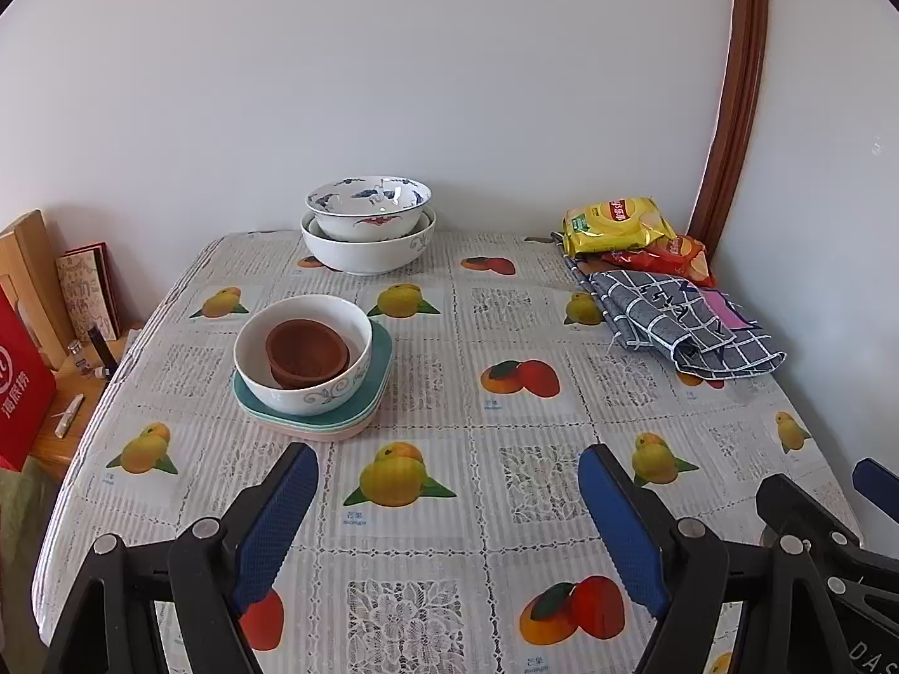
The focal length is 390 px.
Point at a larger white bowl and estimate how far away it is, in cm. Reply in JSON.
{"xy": [353, 257], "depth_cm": 47.8}
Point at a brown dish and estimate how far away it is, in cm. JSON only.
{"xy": [308, 354], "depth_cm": 32.3}
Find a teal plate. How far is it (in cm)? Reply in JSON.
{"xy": [353, 409], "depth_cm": 30.6}
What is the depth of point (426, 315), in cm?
47.3
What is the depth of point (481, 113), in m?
0.56
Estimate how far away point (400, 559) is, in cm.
25.1
